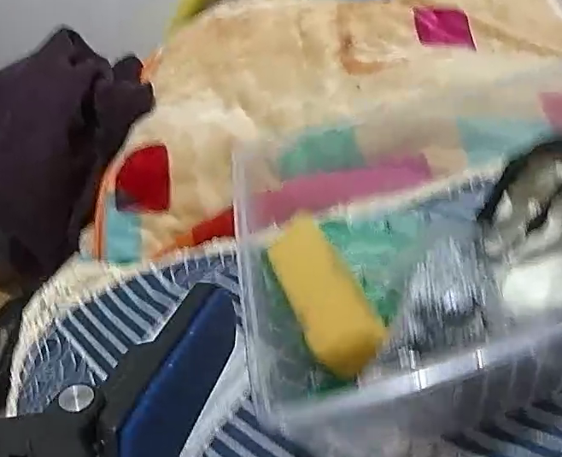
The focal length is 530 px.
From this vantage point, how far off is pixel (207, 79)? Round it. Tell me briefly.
The camera is 70 cm from pixel (207, 79).
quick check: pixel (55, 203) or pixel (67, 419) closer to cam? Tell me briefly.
Pixel (67, 419).
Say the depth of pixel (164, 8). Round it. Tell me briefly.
Roughly 140 cm from the viewpoint.
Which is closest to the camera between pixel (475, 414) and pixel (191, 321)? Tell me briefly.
Pixel (191, 321), I think.
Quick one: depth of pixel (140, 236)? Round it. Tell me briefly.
Maybe 58 cm.
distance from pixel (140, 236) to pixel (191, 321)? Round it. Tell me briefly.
The distance is about 49 cm.
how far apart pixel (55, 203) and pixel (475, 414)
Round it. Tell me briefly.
Approximately 56 cm.
